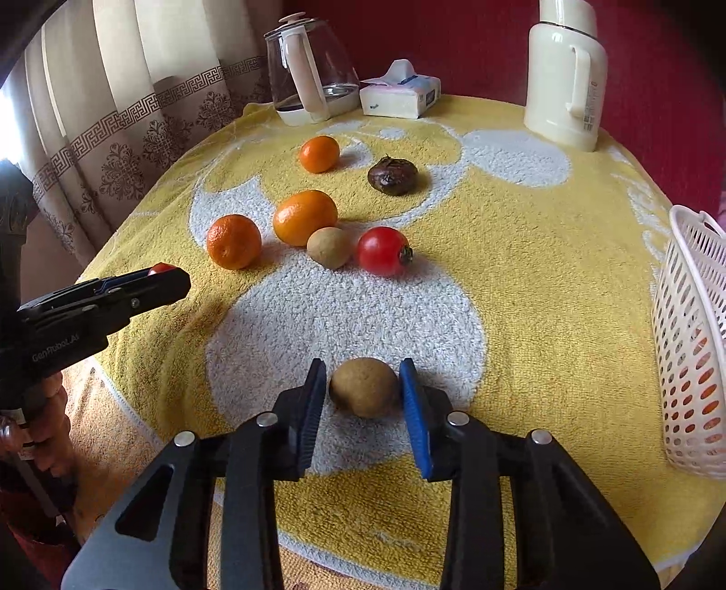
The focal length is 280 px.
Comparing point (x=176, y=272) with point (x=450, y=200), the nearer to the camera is point (x=176, y=272).
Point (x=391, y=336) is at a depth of 14.1 cm.
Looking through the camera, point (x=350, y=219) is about 20.5 cm away.
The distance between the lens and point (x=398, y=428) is 11.1 cm.
